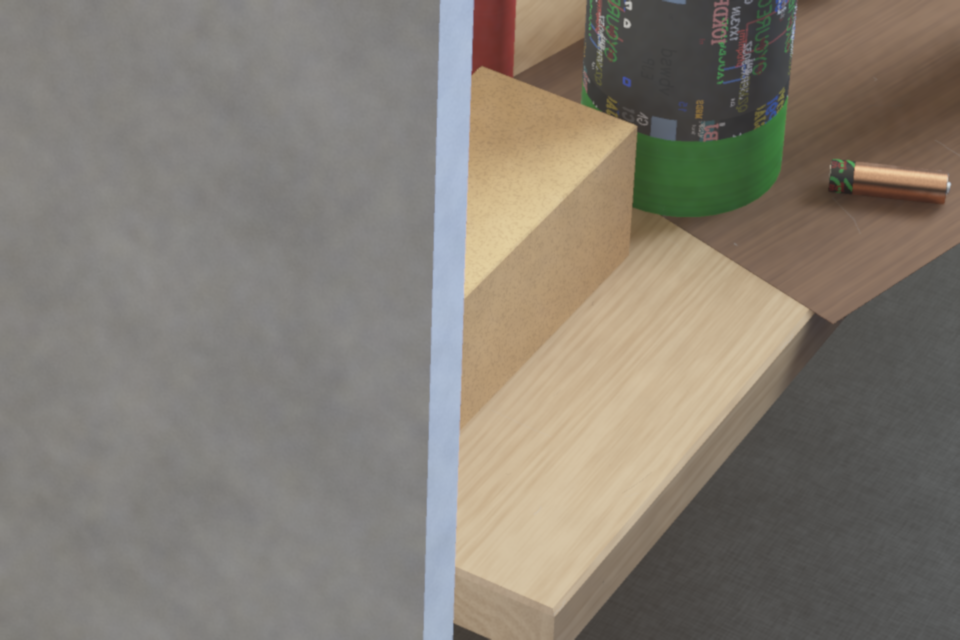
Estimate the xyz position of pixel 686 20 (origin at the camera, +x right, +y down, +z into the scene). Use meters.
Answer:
(0.084, -0.122, 1.614)

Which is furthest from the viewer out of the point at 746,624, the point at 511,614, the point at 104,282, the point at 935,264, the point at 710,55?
the point at 935,264

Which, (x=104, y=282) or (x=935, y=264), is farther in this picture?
(x=935, y=264)

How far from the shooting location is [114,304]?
4.408 feet

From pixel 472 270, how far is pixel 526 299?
4.8cm

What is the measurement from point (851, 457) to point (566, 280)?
1.114m

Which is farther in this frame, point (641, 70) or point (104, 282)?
point (641, 70)

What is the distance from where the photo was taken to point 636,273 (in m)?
1.648

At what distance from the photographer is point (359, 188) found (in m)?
1.249

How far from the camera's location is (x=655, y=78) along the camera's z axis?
1.636 m

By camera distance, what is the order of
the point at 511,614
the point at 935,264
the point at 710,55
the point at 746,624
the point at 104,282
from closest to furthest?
the point at 104,282
the point at 511,614
the point at 710,55
the point at 746,624
the point at 935,264

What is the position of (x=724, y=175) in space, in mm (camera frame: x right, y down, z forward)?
(103, -61, 1668)

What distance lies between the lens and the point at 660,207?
1676 mm

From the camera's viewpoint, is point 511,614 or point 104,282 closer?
point 104,282

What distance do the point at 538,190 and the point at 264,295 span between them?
295 mm

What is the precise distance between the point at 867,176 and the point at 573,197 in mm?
163

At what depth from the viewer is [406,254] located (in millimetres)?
1254

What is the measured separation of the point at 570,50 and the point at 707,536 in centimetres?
90.5

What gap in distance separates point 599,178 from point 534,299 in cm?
5.7

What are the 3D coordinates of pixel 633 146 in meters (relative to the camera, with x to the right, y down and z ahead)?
(0.063, -0.071, 1.618)

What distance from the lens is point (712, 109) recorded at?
5.390 ft

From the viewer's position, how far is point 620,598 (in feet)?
8.463

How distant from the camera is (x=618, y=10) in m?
1.628
